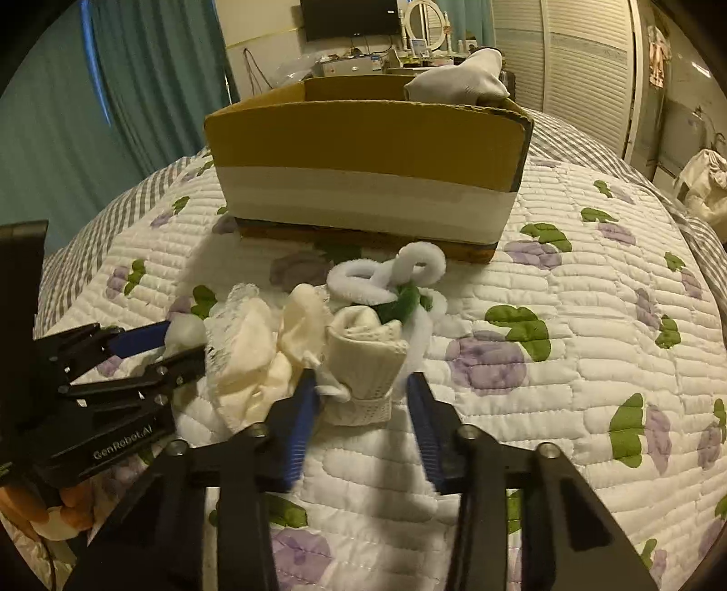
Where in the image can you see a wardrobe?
(586, 68)

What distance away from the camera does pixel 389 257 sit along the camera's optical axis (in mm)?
197

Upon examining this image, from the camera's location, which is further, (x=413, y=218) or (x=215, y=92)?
(x=215, y=92)

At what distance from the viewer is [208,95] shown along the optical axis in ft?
4.470

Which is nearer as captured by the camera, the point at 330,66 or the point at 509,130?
the point at 509,130

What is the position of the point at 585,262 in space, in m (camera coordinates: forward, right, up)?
(0.168, 0.177, 0.033)

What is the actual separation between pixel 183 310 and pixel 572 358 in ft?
0.923

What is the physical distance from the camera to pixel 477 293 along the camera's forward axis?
6.77 inches

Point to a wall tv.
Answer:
(350,17)

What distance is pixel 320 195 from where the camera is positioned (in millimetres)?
173

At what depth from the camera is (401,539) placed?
87mm

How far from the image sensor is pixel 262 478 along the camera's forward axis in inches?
2.42

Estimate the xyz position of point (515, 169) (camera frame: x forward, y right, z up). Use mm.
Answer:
(130, 88, 78)

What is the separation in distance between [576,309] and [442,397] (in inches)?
4.35

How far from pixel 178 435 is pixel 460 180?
22.9 cm

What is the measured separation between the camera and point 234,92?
1408mm

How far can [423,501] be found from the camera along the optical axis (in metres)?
0.099

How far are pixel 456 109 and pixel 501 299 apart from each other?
11.8 cm

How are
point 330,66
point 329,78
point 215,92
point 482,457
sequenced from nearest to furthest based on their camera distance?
point 482,457
point 329,78
point 330,66
point 215,92
